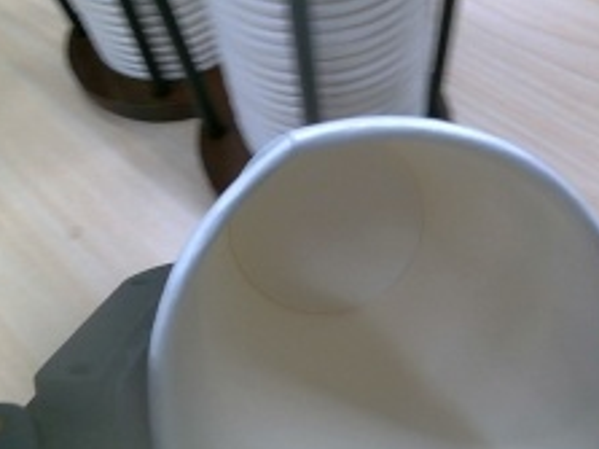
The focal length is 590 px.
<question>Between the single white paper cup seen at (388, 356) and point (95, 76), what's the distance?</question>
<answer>218 mm</answer>
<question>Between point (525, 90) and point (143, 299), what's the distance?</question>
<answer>226 mm</answer>
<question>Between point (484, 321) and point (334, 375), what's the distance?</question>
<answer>33 mm</answer>
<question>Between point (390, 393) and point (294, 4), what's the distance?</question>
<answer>93 mm</answer>
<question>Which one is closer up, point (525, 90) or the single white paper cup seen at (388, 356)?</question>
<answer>the single white paper cup seen at (388, 356)</answer>
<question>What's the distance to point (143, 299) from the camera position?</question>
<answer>84 mm</answer>
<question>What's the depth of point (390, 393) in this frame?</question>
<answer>112 mm</answer>
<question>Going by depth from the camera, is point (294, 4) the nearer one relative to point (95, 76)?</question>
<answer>yes</answer>
